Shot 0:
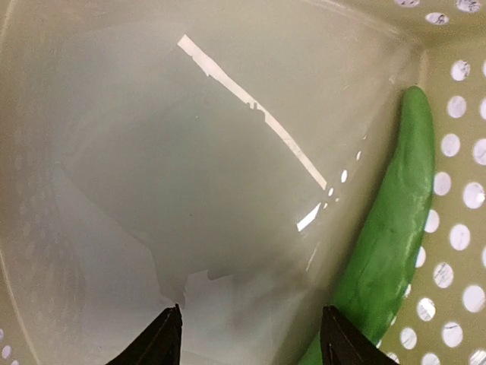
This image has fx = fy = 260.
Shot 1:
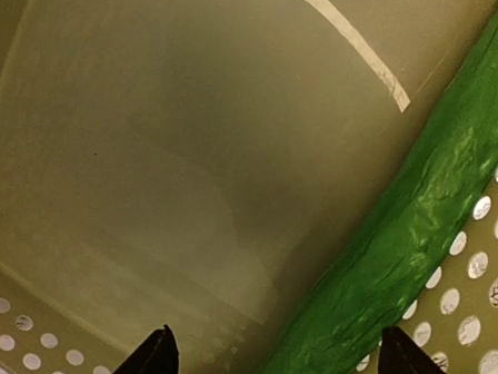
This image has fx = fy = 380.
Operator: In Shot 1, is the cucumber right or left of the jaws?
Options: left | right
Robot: right
